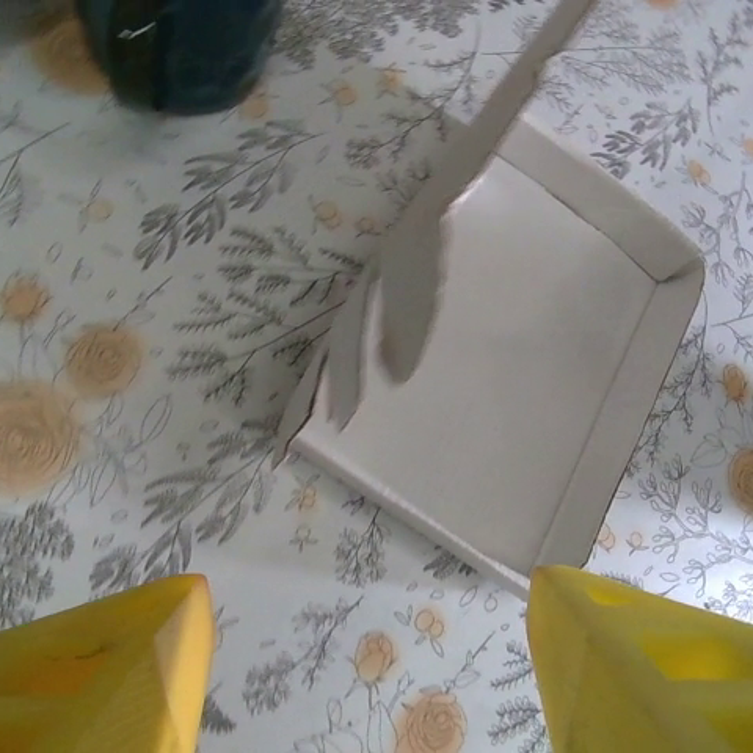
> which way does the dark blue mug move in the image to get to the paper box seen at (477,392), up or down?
Down
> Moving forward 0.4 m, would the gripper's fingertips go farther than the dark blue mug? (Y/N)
Y
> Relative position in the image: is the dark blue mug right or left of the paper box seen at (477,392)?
Left
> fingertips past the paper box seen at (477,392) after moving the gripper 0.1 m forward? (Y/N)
N
